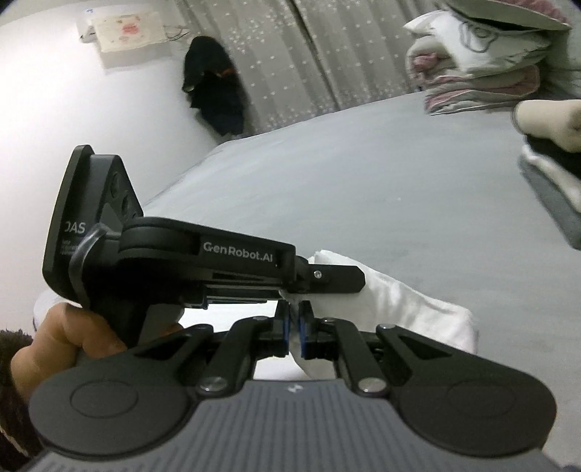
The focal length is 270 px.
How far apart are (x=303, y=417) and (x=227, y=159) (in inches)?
53.86

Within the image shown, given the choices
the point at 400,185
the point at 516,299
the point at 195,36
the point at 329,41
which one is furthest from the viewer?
the point at 195,36

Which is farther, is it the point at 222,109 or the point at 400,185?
the point at 222,109

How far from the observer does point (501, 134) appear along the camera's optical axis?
17.19 inches

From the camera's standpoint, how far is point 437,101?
0.710 m

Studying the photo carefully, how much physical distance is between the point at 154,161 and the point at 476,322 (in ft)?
7.346

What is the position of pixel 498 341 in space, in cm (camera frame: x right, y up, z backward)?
(16.7, -8.2, -16.1)

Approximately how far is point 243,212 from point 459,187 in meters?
0.449

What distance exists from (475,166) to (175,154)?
223.2 centimetres

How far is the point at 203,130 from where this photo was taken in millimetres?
2368

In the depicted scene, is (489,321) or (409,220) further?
(409,220)

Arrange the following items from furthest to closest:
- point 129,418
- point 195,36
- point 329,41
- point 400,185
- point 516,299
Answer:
point 195,36
point 329,41
point 400,185
point 516,299
point 129,418

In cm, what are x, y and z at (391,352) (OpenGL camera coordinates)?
(2.9, -3.2, -7.0)

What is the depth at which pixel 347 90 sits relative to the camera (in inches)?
79.72

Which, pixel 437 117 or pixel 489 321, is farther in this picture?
pixel 437 117

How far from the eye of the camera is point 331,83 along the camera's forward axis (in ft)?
6.662

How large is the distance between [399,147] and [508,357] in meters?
0.541

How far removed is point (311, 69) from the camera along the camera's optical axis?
6.630 feet

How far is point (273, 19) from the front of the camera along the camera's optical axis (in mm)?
1792

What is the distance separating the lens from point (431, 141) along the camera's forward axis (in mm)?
542

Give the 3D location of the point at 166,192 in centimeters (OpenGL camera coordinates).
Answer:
(-67.2, 25.9, -132.4)

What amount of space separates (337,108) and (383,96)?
1.391 feet

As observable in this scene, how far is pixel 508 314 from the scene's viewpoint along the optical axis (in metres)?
0.174
